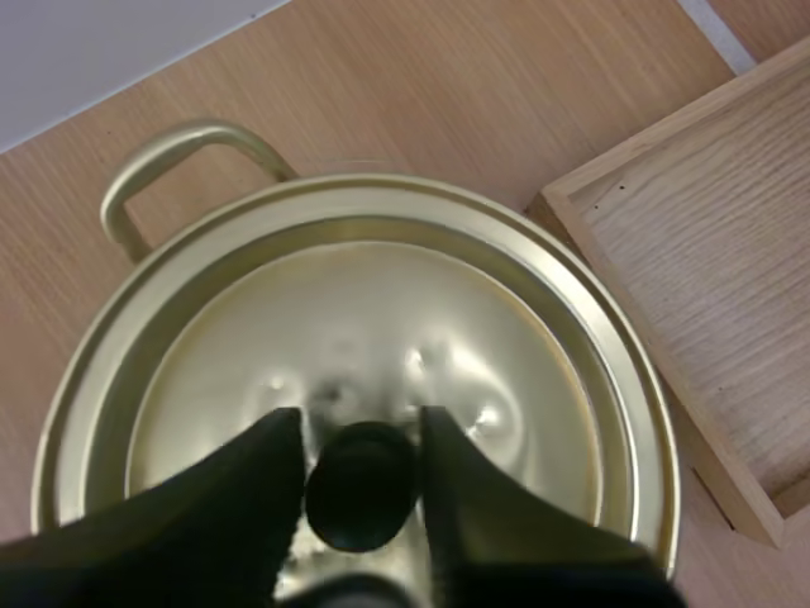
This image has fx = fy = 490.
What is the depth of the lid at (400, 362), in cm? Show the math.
Real span ≈ 16.2 cm
Edge pixels: (83, 343), (655, 379)
Span in the image = sqrt((655 - 83)^2 + (379 - 343)^2) = 573 px
Distance from the camera = focal length * real span / span in the image = 490 * 16.2 / 573 = 13.9 cm
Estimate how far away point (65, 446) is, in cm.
13.1
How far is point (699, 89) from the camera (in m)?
0.23
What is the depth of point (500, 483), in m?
0.08
